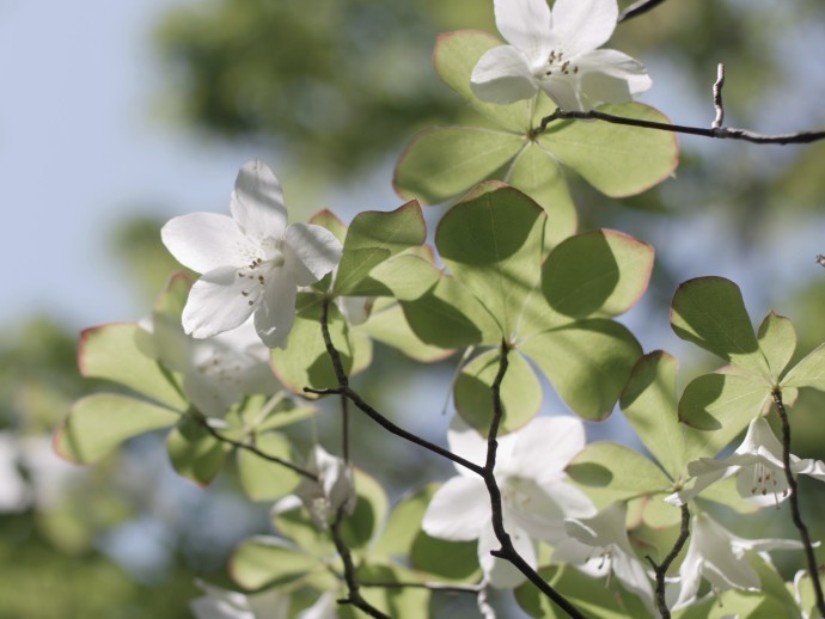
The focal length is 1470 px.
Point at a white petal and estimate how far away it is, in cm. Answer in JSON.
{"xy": [206, 241], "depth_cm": 37.9}
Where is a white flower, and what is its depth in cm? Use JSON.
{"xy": [248, 259], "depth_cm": 37.7}
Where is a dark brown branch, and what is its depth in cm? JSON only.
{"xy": [497, 497], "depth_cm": 33.9}
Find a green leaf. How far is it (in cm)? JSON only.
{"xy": [495, 249], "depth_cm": 37.6}
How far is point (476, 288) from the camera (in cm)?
38.4
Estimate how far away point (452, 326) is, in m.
0.389
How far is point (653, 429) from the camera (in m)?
0.373
